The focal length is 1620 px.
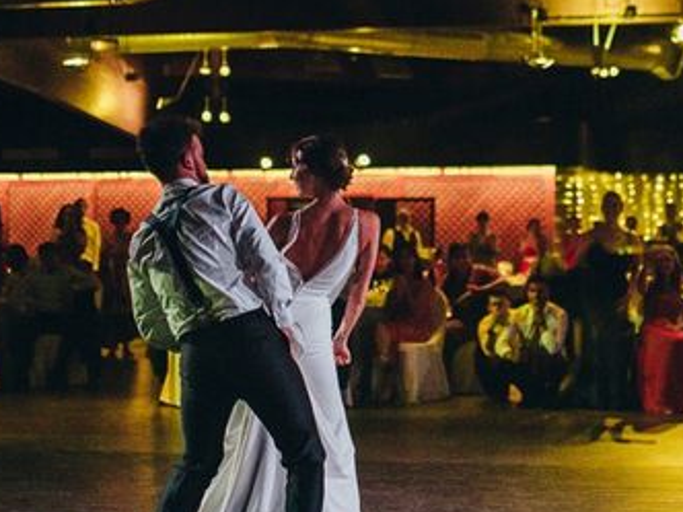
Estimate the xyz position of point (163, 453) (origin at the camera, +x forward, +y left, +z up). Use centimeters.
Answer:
(888, 95, -106)

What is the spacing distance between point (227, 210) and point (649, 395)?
6446 mm

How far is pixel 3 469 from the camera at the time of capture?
8379mm

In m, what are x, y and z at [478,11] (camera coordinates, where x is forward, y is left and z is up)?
(11.96, -1.01, 1.81)

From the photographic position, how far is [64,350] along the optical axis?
503 inches

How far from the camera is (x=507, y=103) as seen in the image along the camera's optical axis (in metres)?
19.3

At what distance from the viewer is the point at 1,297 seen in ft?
43.6

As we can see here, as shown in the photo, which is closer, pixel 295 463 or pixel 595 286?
pixel 295 463

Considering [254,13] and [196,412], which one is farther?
[254,13]

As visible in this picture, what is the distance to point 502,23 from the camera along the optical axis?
11.9 meters

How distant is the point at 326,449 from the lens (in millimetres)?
5387

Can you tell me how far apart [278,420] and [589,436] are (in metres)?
4.87

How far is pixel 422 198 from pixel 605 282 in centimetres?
831

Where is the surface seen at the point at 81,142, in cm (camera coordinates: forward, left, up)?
(2018, 318, 139)

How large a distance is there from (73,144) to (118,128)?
2.06 meters

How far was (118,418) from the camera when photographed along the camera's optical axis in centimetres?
1068

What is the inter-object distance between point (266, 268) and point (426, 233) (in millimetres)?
14572

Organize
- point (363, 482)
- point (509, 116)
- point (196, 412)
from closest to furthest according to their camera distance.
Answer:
1. point (196, 412)
2. point (363, 482)
3. point (509, 116)

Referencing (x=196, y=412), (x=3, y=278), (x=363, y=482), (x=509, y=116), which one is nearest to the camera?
(x=196, y=412)

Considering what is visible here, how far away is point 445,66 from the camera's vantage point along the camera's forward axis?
64.5 feet

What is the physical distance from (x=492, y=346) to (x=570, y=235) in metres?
1.64

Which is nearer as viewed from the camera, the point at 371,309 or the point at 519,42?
the point at 371,309

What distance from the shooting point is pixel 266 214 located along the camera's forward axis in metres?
19.5
